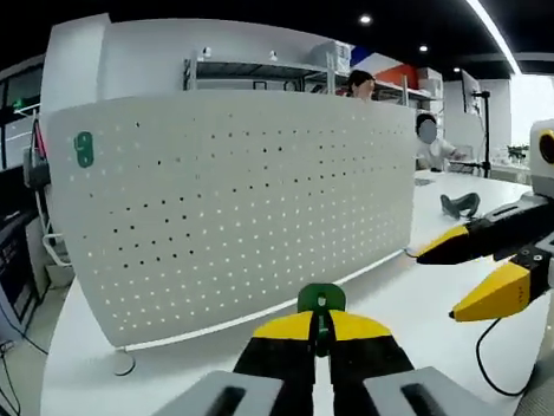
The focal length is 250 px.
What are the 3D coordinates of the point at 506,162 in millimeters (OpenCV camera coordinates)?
(3075, -588, 2277)

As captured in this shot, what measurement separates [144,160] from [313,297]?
0.27 m

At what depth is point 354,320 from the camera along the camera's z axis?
0.290 feet

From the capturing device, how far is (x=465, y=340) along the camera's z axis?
264mm

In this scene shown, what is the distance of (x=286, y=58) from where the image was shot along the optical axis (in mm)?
2777

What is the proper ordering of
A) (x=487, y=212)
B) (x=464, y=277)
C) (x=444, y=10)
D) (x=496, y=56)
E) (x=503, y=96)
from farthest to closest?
(x=503, y=96) → (x=496, y=56) → (x=444, y=10) → (x=487, y=212) → (x=464, y=277)

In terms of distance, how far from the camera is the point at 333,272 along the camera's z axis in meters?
0.48

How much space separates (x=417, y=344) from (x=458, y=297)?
0.527ft

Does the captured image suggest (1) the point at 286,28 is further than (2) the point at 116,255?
Yes

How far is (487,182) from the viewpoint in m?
1.27

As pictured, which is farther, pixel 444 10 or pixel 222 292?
pixel 444 10

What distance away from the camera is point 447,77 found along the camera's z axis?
13.242 ft

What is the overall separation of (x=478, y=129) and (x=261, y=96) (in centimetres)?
548.6

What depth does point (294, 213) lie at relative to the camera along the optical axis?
1.337ft

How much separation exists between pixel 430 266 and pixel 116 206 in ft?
2.05

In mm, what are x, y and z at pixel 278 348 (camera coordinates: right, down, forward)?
(-1, 49, 78)

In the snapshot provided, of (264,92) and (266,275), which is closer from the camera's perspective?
(264,92)

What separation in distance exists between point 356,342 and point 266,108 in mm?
335

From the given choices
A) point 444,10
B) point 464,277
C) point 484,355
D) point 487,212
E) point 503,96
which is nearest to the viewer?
point 484,355

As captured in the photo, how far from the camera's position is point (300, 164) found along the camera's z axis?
15.46 inches

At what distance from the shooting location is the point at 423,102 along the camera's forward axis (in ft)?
12.92

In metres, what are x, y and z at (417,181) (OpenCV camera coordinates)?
(0.911, -0.168, 1.438)

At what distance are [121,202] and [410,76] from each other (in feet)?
17.17
